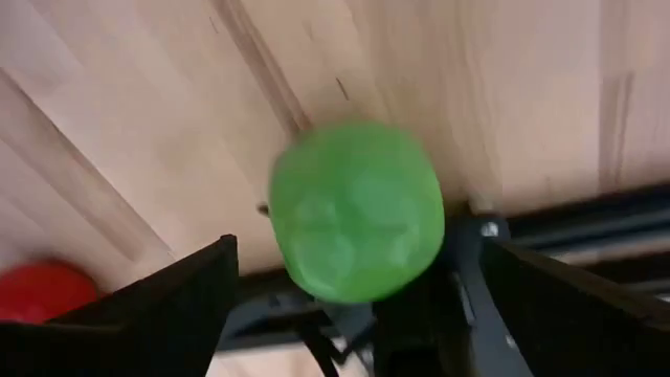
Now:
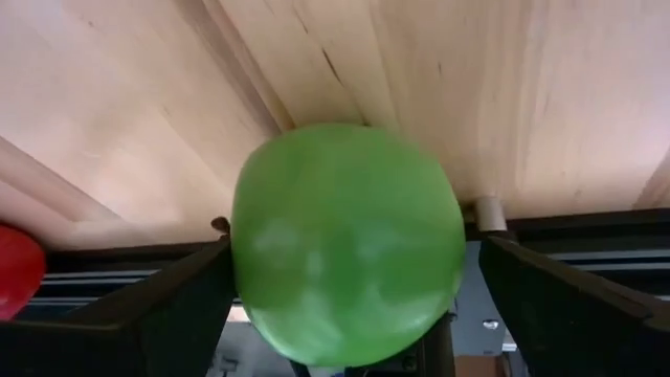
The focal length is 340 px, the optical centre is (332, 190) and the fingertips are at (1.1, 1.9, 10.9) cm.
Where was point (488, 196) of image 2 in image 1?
[477, 191]
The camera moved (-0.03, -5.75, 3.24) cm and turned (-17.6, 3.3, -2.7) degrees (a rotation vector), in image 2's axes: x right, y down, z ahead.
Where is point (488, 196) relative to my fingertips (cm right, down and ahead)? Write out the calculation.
In image 1: (477, 191)
Lens distortion: small
Corrected for the turn = (477, 191) rotated by (17.6, -3.3, 2.7) degrees = (462, 91)
Parallax in y = 91 - 196 = -105 px
Pixels from centre = 91 - 190 = -99 px
Depth = (focal length * move down - pixels from centre * move ahead) / parallax = (340 * (-5.75) - (-99) * 3.24) / (-105) = (-1955 - (-320.76)) / (-105) = -1634.24 / (-105) = 15.6 cm
Right of the camera = (x - centre x) * depth / focal length = (488 - 332) * 15.6 / 340 = 7.2 cm
Down from the camera = (y - centre y) * depth / focal length = (196 - 190) * 15.6 / 340 = 0.3 cm
Offset = (right, down, depth) - fingertips = (7.2, 0.3, 15.6) - (1.1, 1.9, 10.9) = (6.1, -1.6, 4.7) cm
If I closed now, would that point be between the fingertips? no
